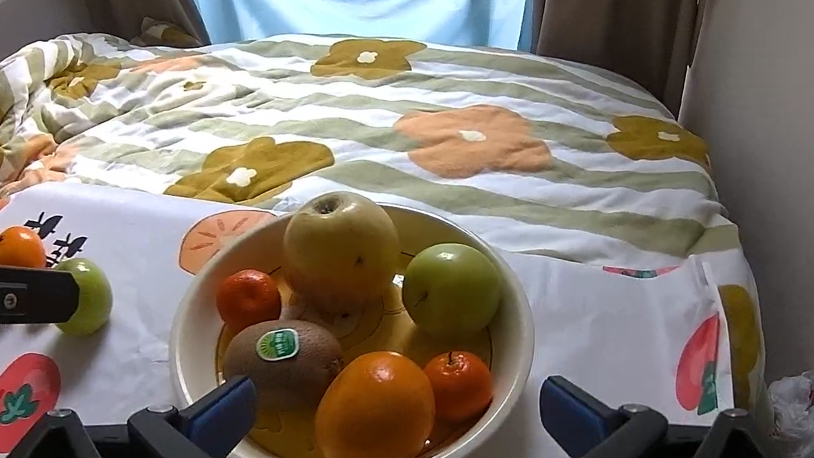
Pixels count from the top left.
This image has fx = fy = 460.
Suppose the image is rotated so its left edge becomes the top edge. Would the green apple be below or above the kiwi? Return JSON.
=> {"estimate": "below"}
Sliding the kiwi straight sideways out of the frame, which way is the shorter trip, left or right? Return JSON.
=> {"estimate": "left"}
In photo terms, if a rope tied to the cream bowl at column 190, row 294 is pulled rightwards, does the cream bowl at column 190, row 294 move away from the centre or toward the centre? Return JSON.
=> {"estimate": "toward the centre"}
